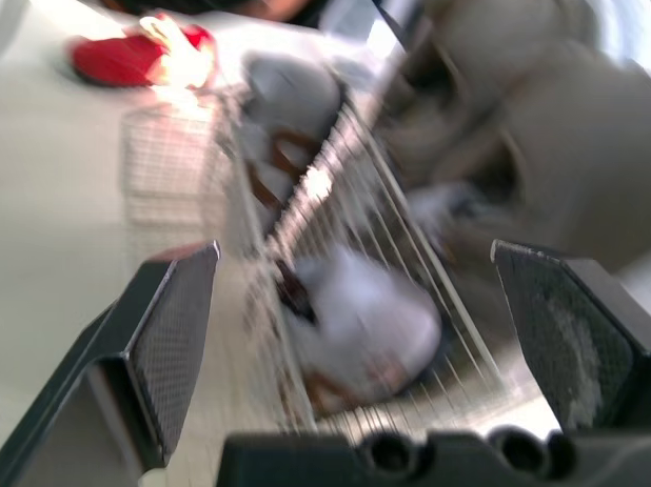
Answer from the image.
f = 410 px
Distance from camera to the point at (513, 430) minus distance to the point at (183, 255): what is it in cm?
-3 centimeters
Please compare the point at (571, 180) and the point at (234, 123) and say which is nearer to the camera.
The point at (571, 180)
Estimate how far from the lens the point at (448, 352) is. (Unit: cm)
18 centimeters
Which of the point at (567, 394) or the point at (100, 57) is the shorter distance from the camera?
The point at (567, 394)
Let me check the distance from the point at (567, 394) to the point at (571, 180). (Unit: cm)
8 centimeters
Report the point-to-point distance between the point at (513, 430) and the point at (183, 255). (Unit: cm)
6 centimeters
